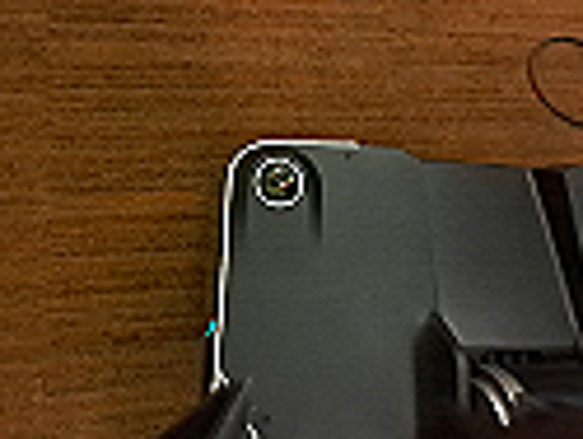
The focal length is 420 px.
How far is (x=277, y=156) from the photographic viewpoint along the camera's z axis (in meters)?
0.473

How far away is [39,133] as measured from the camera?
0.733m

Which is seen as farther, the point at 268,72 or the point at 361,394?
the point at 268,72

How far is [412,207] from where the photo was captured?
1.560ft

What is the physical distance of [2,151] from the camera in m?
0.722

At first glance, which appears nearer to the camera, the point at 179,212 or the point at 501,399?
the point at 501,399

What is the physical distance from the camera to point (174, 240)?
71.9 centimetres

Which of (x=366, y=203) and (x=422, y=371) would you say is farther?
(x=366, y=203)

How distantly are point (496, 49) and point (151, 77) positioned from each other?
691mm

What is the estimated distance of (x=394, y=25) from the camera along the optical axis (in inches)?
33.34

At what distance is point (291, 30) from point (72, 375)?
0.710 metres

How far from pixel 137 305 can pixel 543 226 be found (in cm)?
60.6

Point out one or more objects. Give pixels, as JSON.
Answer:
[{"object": "thin black cable", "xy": [580, 77]}]

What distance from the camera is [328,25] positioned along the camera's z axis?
830 millimetres

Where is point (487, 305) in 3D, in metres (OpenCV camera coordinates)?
(0.223, 0.098, 0.471)

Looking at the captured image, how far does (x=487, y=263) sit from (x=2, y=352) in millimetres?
709

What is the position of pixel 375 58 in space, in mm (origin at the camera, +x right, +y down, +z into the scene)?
(165, -316, 823)

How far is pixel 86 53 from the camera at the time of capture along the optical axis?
2.511 feet
